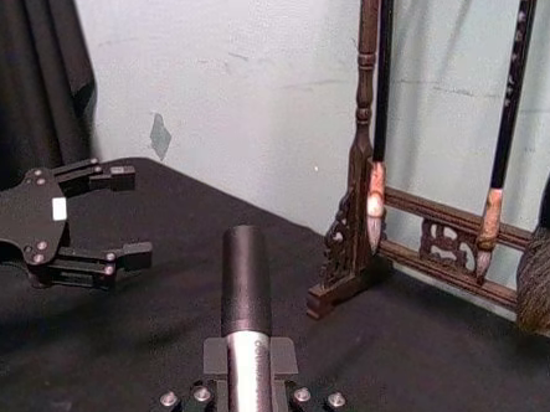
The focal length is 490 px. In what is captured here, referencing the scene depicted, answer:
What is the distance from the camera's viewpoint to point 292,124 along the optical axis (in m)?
0.532

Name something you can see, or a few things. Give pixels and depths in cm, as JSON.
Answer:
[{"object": "clamped marker", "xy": [247, 273], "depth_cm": 16.7}]

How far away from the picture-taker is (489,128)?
375mm

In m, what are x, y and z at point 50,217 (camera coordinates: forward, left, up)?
(0.301, 0.144, -0.008)

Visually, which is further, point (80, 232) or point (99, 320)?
point (80, 232)

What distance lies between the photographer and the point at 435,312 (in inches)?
16.37

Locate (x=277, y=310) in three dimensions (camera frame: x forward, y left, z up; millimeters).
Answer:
(424, -1, -90)

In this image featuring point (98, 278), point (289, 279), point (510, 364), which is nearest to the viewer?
point (98, 278)

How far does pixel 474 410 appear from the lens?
1.067ft

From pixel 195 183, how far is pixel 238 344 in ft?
1.837

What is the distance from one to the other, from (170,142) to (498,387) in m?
0.554

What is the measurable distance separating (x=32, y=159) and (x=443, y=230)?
772 millimetres

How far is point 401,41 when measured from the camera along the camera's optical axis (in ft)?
1.323

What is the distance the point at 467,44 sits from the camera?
0.366 metres

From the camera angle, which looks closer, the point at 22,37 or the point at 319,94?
the point at 319,94

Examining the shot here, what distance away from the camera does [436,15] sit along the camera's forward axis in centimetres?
37.6

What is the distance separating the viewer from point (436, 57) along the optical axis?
0.387 metres

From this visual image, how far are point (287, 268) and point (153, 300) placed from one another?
0.435ft
